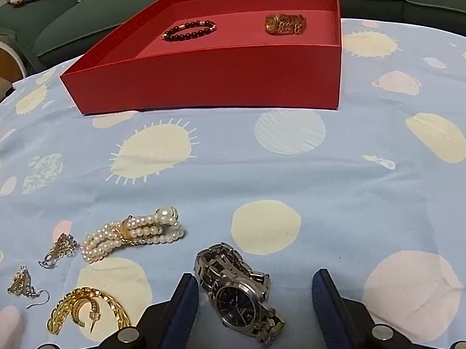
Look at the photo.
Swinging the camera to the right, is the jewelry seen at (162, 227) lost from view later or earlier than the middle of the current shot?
Earlier.

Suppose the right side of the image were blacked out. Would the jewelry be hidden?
No.

